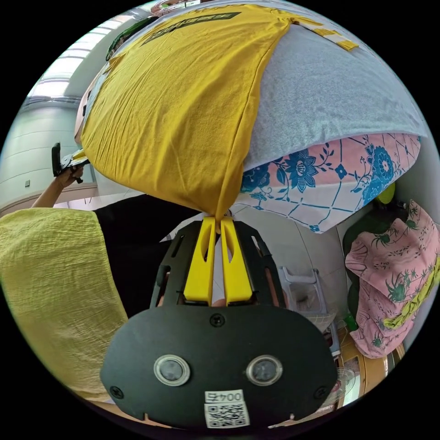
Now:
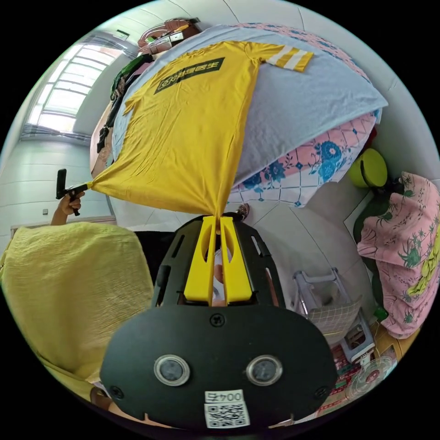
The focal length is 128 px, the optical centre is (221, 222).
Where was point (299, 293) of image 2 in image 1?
hidden
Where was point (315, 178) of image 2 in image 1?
[354, 200]
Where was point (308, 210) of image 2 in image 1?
hidden
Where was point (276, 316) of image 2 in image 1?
on the gripper
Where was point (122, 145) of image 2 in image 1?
[91, 107]
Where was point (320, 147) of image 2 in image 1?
[372, 154]
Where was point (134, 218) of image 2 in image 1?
[115, 186]
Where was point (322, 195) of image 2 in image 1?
hidden
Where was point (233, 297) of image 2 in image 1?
on the gripper
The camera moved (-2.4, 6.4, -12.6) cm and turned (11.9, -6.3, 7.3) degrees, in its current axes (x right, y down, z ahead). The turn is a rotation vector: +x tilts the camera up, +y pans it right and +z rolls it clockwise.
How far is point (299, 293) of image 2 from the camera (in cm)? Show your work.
Match in image 1: hidden, so can't triangulate
Depth by eye ≈ 81.1 cm
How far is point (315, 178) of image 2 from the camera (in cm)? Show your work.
Match in image 1: (354, 200)
Lens distortion: too large to triangulate
Depth by eye ≈ 21.9 cm
